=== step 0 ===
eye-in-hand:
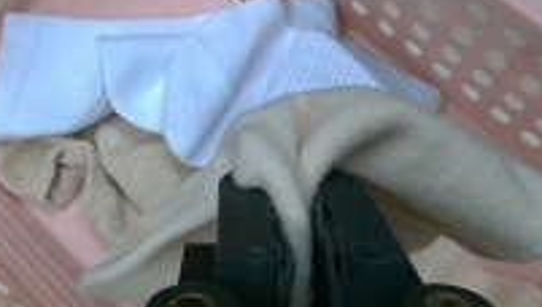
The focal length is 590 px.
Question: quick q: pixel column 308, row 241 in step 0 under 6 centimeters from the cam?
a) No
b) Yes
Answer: a

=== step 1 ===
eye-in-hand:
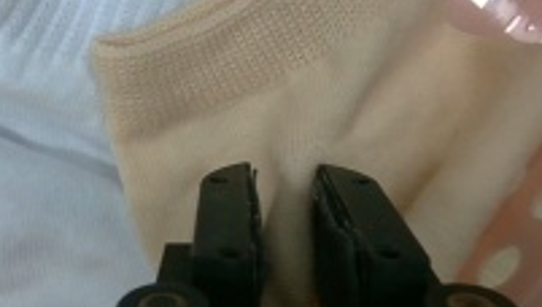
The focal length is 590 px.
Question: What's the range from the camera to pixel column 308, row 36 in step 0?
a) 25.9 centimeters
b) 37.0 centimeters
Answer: a

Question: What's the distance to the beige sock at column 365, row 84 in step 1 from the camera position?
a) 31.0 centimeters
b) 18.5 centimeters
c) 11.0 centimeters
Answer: c

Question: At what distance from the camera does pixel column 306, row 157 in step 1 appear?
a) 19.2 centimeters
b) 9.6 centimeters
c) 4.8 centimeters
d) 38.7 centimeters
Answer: b

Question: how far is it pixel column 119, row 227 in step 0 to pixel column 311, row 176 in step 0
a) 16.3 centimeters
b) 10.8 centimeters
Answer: a

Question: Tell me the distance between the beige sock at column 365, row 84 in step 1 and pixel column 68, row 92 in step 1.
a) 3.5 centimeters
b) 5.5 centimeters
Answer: b

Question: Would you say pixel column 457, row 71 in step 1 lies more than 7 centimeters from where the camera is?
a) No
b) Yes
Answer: b

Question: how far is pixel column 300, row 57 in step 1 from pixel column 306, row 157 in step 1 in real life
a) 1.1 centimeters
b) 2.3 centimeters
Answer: b

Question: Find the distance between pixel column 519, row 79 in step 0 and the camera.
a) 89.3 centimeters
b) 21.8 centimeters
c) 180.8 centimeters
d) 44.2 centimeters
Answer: b

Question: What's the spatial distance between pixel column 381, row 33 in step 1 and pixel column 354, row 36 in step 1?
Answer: 0.5 centimeters

